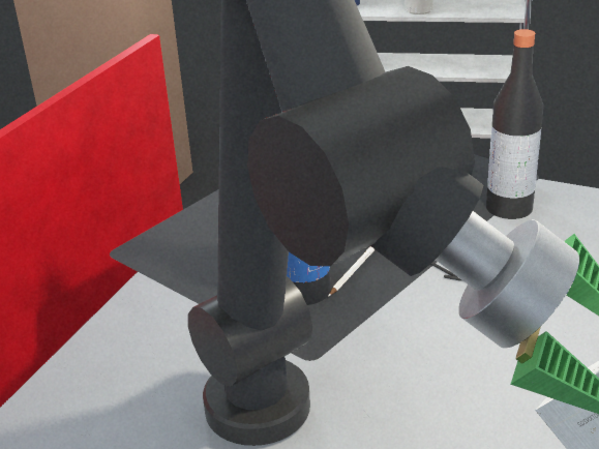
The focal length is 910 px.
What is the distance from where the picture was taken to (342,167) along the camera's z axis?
520 mm

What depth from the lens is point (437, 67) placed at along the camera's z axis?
2.51 m

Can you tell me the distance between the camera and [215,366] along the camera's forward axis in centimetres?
104.3

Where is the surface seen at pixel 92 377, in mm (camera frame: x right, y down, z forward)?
(-271, 200, 1192)

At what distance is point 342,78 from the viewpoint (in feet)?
1.91

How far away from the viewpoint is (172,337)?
4.113 feet

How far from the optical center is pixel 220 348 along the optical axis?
3.318 feet

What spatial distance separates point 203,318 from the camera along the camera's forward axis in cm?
101.9

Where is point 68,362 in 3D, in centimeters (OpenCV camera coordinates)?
(-30.9, 18.5, 121.9)

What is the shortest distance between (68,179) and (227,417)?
2.260 ft

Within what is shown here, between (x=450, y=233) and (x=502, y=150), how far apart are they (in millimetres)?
896

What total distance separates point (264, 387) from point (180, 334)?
23.6 centimetres

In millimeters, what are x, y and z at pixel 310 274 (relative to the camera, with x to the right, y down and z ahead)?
(16, 70, 1274)

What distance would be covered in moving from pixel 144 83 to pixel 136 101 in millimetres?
43

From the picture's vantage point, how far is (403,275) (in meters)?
1.35

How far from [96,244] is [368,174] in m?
1.26

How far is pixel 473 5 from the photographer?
243.0 centimetres

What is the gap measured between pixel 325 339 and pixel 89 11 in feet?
5.83
